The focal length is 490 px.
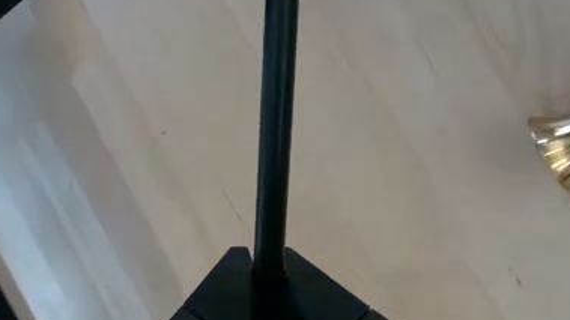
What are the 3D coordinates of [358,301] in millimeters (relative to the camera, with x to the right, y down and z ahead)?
(11, 22, 78)

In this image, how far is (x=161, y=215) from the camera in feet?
1.09

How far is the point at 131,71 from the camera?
31.5 centimetres

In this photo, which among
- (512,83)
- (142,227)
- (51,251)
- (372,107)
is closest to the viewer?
(512,83)

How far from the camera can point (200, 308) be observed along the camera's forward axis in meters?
0.07

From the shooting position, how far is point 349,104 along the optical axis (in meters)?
0.26

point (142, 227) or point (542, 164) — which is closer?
point (542, 164)

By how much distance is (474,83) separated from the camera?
0.23 metres

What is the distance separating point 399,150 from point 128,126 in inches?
7.14

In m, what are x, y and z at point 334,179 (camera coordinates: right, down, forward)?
(0.026, 0.011, 0.272)

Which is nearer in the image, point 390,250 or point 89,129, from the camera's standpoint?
point 390,250

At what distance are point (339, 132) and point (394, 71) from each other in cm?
4.2

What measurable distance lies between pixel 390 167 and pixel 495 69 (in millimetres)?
64

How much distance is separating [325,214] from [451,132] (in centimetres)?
7.9

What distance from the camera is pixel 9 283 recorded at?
17.70 inches

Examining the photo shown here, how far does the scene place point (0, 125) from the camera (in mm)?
394

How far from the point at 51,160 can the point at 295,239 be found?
21.7cm

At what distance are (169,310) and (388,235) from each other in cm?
18.2

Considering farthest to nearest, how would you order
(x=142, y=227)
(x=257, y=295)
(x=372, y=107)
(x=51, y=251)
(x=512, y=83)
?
(x=51, y=251) > (x=142, y=227) > (x=372, y=107) > (x=512, y=83) > (x=257, y=295)

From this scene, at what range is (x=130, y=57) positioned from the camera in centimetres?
31.3

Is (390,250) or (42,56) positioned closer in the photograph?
(390,250)

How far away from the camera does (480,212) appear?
0.24m

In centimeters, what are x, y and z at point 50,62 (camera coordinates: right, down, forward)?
(-17.6, -7.4, 34.7)
